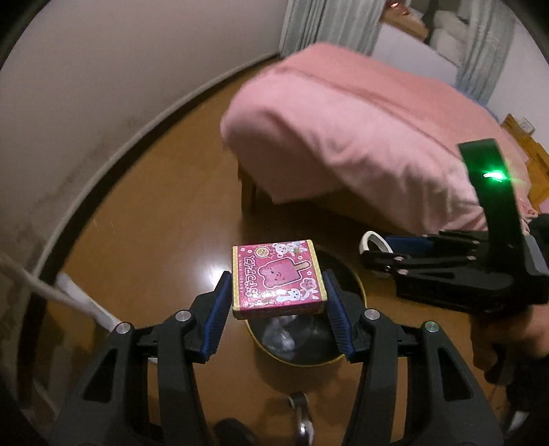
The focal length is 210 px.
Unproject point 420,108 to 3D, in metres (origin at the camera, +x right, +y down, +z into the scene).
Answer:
(0.746, -0.591, 0.770)

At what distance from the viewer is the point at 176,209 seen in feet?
2.347

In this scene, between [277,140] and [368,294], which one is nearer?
[277,140]

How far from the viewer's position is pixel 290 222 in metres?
0.769

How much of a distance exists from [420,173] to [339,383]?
61.5 cm

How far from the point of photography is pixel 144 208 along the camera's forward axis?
27.20 inches

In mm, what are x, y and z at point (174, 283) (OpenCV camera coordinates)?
(-304, 183, 568)

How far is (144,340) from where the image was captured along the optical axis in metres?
0.062

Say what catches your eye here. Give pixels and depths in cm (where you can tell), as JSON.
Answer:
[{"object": "pink snack box", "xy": [276, 276], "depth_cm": 11.5}, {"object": "pink cover", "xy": [360, 130], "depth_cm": 38.2}, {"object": "white ring", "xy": [372, 238]}]

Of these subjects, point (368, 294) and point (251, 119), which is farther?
point (368, 294)

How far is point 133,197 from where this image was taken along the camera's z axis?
0.709 m

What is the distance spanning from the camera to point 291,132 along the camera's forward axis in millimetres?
357

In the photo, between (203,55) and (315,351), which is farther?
(203,55)

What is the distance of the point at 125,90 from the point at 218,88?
0.898 meters

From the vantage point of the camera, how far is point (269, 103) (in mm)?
359

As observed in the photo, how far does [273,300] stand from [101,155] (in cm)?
89.1

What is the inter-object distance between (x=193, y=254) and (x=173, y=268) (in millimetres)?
79

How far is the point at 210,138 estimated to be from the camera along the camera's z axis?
0.975 m
